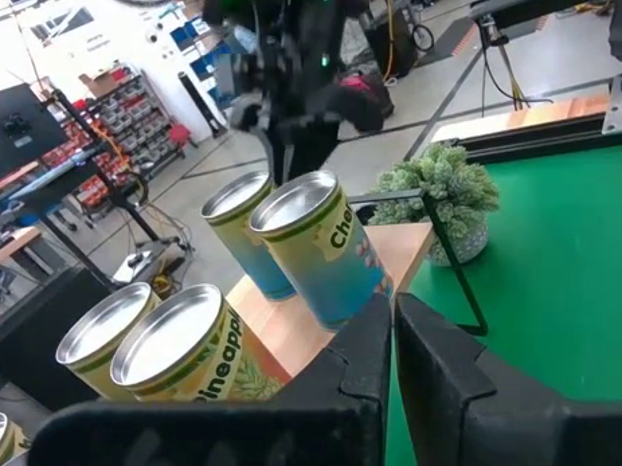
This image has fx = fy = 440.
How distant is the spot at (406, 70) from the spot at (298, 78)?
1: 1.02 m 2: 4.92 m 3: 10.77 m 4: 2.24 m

2

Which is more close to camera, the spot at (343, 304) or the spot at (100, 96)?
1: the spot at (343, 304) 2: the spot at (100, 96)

1

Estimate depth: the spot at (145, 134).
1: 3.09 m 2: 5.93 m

2

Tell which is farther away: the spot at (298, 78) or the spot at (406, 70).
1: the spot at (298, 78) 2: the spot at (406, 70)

2

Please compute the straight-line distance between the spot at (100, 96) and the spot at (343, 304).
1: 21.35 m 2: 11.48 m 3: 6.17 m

3

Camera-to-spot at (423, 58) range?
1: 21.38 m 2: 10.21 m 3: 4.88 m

3

